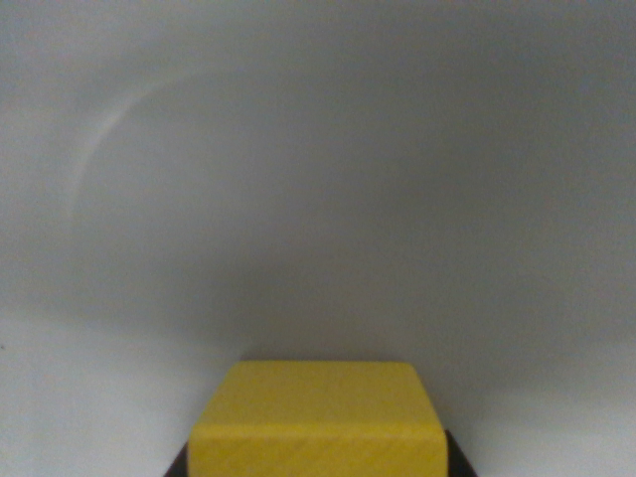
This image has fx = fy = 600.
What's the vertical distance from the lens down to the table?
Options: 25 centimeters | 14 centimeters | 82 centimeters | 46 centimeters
14 centimeters
